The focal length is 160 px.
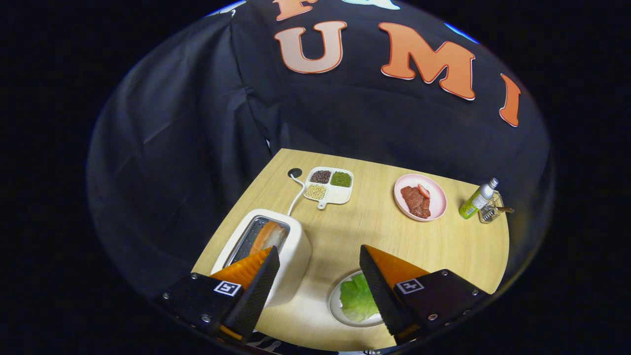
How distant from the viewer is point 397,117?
564 millimetres

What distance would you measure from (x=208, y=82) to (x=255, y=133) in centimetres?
49.2

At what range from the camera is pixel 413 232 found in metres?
0.420

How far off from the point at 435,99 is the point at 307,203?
665 mm

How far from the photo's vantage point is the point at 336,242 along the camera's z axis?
0.421 meters

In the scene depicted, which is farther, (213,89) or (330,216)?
(213,89)

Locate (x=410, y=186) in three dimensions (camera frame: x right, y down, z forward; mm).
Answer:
(347, 11, 553)

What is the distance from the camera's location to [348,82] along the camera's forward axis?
20.93 inches

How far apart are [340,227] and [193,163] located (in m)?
0.753

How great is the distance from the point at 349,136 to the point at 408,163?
1.087 feet

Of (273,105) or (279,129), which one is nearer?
(273,105)

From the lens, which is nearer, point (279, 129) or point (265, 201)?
point (265, 201)

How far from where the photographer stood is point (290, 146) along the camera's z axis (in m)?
0.993

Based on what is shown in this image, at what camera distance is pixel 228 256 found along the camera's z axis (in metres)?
0.235

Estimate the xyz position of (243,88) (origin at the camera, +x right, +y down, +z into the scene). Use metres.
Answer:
(-0.426, -0.610, 0.673)

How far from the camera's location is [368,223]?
0.463m

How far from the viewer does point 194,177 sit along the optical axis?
2.089 feet
